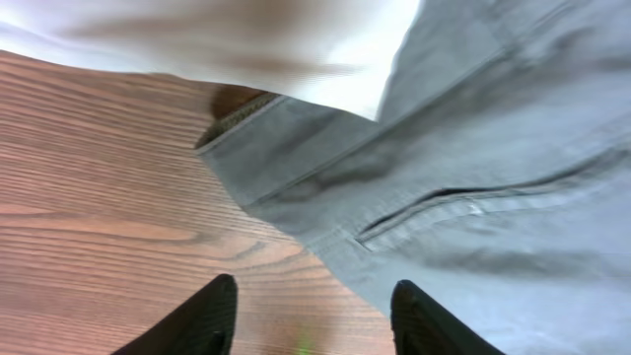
delta to the cream garment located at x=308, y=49 (gripper frame) - 0.2 cm to the left / 6.4 cm up / 3.6 cm forward
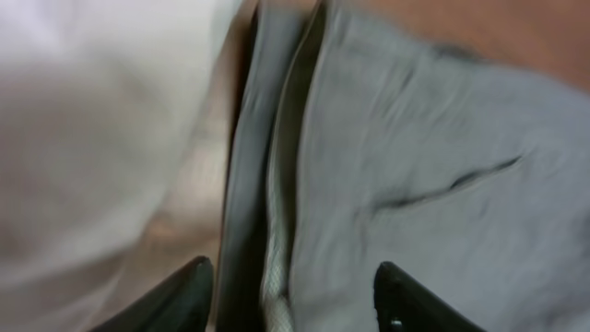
delta to the cream garment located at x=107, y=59 (gripper frame) - 6.9 cm to the left / 6.0 cm up / 4.5 cm forward
